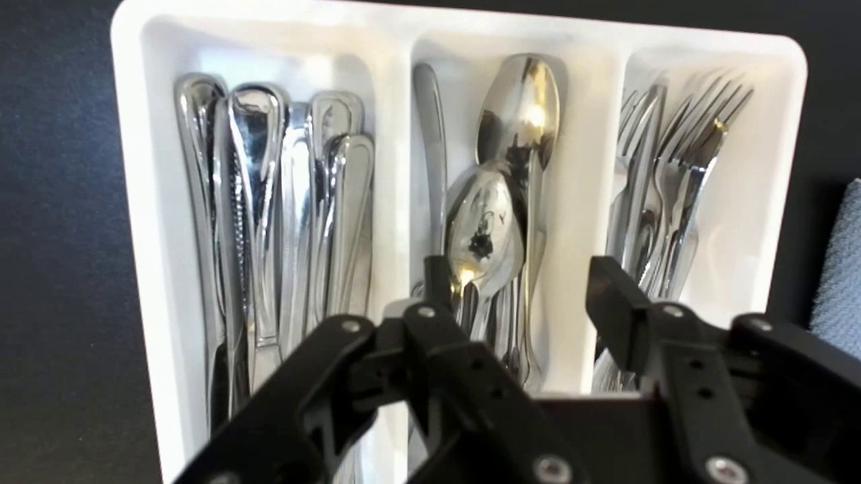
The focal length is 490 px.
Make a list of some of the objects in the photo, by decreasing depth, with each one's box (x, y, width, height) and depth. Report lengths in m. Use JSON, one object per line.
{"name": "silver fork", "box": [633, 95, 60, 201], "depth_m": 0.276}
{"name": "silver fork", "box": [639, 77, 83, 220], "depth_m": 0.269}
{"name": "silver fork", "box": [649, 77, 104, 222], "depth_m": 0.266}
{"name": "silver fork", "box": [606, 85, 59, 187], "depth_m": 0.252}
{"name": "silver spoon", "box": [445, 165, 79, 175], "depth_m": 0.247}
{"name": "silver spoon", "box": [476, 54, 84, 335], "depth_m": 0.229}
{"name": "silver spoon", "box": [227, 84, 60, 307], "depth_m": 0.205}
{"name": "white cutlery tray", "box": [112, 0, 695, 482], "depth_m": 0.201}

